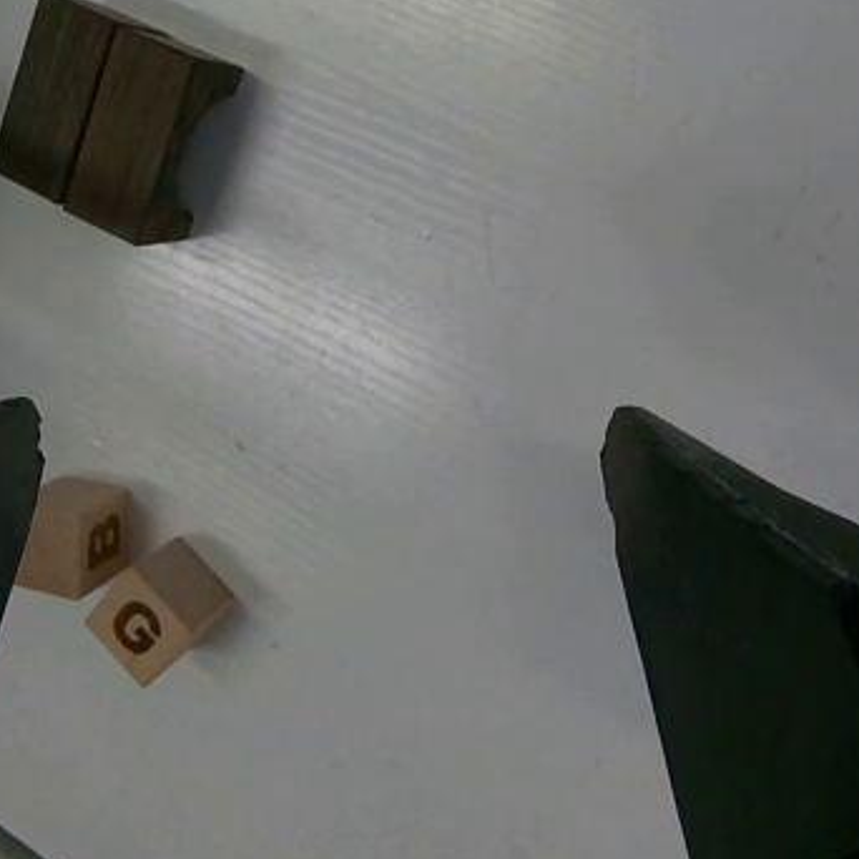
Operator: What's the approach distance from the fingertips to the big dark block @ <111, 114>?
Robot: 14.9cm
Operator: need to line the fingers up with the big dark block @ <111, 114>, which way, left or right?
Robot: left
